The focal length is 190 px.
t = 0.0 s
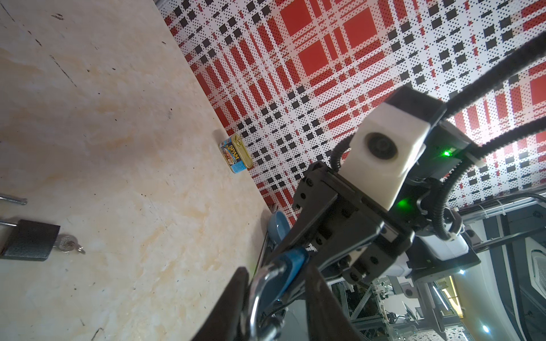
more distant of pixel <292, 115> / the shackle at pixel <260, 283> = pixel <292, 115>
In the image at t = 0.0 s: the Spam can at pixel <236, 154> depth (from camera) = 54.3 cm
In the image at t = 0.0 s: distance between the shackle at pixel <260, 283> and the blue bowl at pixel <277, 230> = 52.5 cm
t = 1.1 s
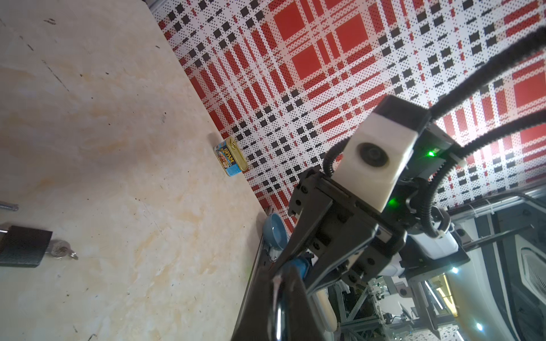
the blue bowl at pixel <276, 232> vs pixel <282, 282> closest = pixel <282, 282>
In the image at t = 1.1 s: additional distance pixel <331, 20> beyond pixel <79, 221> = 31.4 cm
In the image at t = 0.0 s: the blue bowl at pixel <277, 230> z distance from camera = 59.1 cm
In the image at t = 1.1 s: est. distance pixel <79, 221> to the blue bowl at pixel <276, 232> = 49.1 cm
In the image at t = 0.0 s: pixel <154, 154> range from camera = 34.5 cm
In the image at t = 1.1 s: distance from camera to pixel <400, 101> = 12.5 cm
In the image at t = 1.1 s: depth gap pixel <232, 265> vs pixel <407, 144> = 32.6 cm
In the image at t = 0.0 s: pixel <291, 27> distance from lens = 55.5 cm
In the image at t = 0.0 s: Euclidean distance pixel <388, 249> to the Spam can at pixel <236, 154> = 44.9 cm
